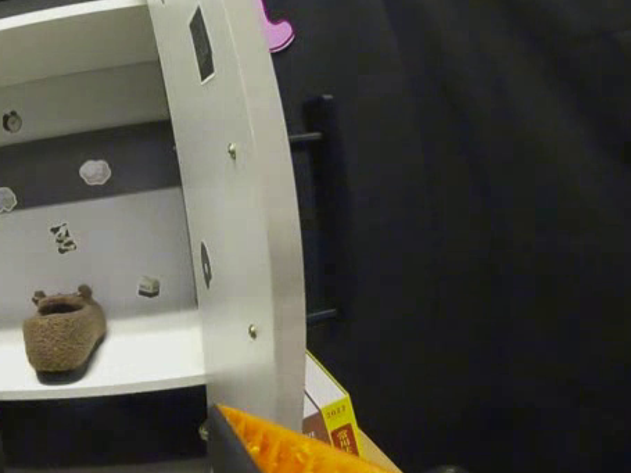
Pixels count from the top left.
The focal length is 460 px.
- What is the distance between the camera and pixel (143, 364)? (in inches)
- 18.4 inches
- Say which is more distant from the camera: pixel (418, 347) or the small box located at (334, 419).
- Pixel (418, 347)
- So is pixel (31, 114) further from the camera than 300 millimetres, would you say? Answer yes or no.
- Yes
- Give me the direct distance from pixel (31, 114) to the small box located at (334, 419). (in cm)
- 67.9 centimetres
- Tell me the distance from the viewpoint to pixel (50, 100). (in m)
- 0.583 metres
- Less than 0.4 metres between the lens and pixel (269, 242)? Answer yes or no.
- Yes
